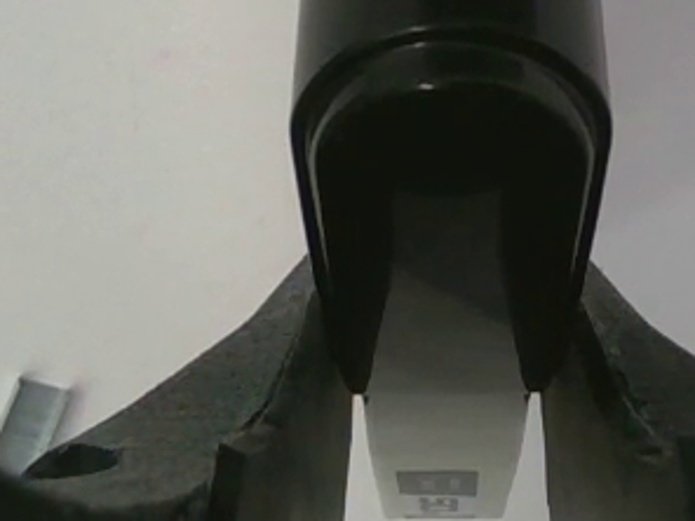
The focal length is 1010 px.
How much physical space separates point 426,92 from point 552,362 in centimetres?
4.9

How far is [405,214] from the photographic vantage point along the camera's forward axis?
95mm

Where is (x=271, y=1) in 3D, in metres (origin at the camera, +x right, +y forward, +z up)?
(-0.020, 0.272, 0.071)

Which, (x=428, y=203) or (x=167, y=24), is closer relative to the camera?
(x=428, y=203)

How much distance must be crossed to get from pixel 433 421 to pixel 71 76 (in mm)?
160

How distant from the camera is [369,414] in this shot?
0.135 m

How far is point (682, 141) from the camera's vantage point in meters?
0.325

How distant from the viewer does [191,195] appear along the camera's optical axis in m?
0.275

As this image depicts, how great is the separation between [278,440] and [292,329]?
25 mm

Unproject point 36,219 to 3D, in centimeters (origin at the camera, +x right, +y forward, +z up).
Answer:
(-7.7, 26.3, 1.1)

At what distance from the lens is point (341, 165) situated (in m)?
0.089

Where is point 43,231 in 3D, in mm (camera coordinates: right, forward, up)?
(-75, 264, 8)

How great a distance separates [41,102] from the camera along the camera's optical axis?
0.846ft

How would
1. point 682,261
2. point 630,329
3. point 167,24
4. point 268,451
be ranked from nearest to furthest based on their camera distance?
point 268,451 → point 630,329 → point 167,24 → point 682,261

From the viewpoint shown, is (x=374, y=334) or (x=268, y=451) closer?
(x=268, y=451)

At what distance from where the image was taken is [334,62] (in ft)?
0.274

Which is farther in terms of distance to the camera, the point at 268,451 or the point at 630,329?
the point at 630,329

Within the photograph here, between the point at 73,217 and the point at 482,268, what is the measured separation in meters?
0.183

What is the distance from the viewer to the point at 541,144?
3.39 inches

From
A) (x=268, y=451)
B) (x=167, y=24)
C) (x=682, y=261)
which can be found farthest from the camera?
(x=682, y=261)

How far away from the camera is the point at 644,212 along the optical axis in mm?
325

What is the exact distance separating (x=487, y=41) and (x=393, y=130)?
0.011 metres

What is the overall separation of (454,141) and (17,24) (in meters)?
0.195
